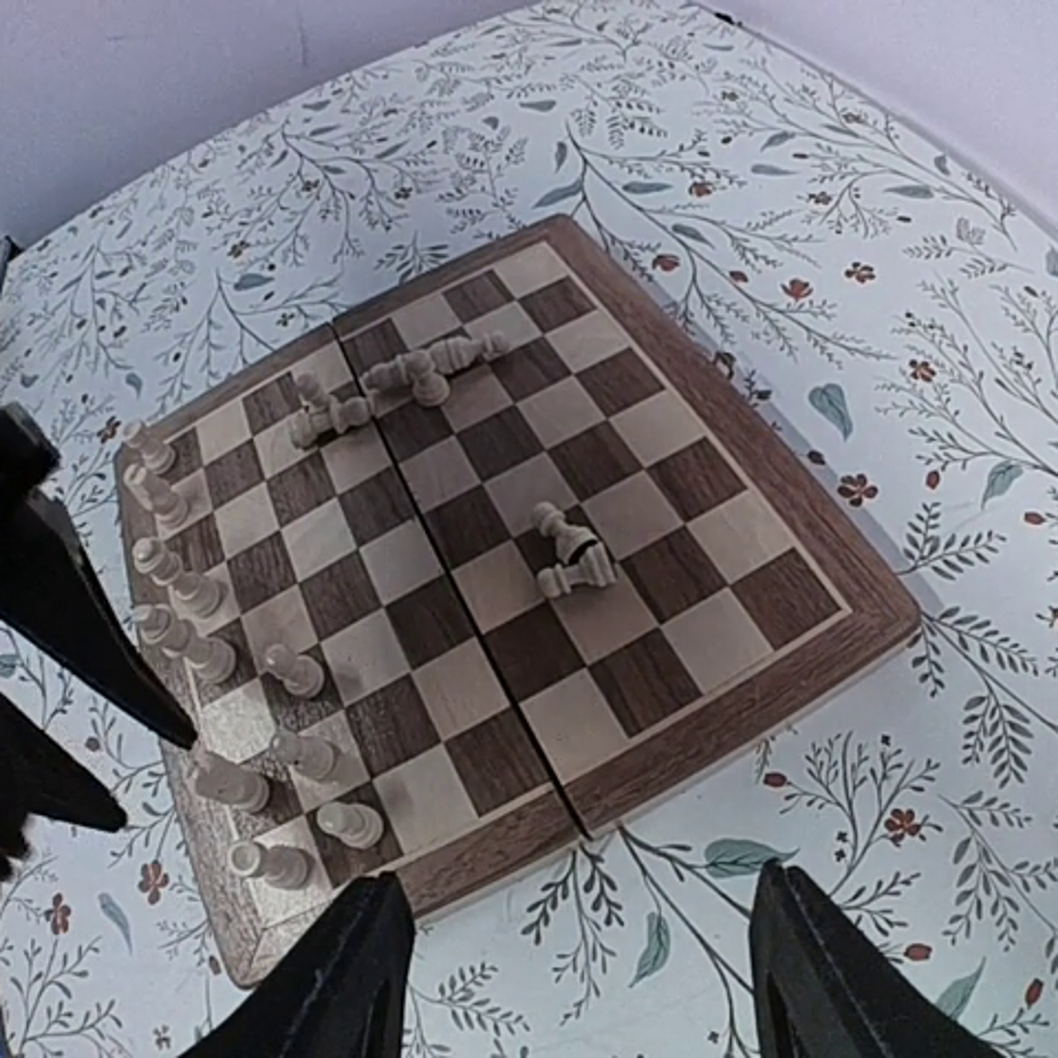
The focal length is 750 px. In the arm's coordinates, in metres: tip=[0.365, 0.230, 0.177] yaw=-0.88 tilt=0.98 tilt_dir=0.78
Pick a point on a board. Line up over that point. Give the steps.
Board: at (713, 728)
Going straight down, the gripper lands at: (640, 919)
Error right in the image ≈ 0.028 m
Error up in the image ≈ 0.062 m
Image right, in the arm's axes = (cos(yaw), sin(yaw)) = (cos(-0.88), sin(-0.88)) = (0.637, -0.771)
Image up, in the arm's axes = (-sin(yaw), cos(yaw)) = (0.771, 0.637)
Move = error right × image right + error up × image up = 0.028 × (0.637, -0.771) + 0.062 × (0.771, 0.637) = (0.066, 0.018) m
Target = tip + move = (0.365, 0.230) + (0.066, 0.018) = (0.431, 0.248) m
Distance to move = √(0.066² + 0.018²) = 0.068 m
Lined up to begin with (within 0.02 m)? 0.068 ≥ 0.02, so no
